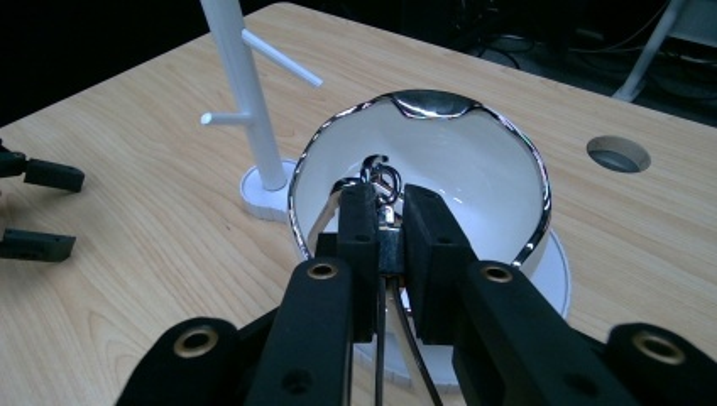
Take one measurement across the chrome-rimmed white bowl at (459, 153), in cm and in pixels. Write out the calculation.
Real size ≈ 12.9 cm
Edge pixels: (296, 169), (548, 186)
Size in the image = √((548 - 296)² + (186 - 169)²) = 253 px
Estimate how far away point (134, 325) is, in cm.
24.6
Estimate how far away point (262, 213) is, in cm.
29.5
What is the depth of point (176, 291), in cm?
26.1
